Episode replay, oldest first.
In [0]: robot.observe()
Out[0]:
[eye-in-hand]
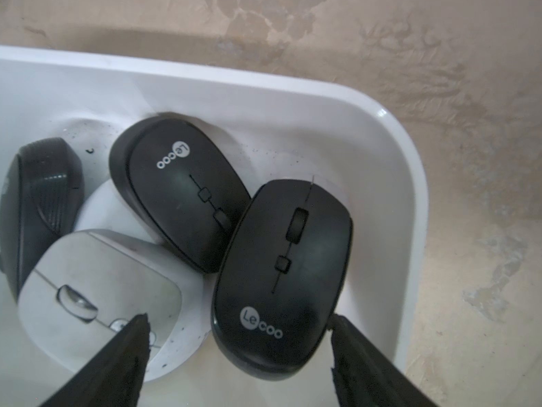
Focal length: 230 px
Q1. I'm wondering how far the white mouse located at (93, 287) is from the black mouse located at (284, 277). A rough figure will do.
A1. 0.09 metres

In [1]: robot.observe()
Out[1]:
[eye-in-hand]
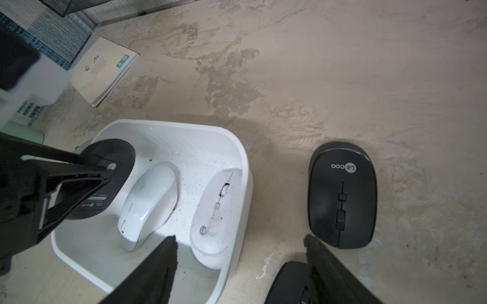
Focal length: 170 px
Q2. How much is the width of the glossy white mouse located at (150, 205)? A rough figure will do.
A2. 0.06 metres

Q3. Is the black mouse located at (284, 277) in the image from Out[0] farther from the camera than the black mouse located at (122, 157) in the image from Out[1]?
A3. no

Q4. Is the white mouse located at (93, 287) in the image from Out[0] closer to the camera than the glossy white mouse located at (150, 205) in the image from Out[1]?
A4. yes

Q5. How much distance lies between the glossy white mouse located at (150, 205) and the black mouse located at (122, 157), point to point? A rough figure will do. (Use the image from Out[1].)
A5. 0.07 metres

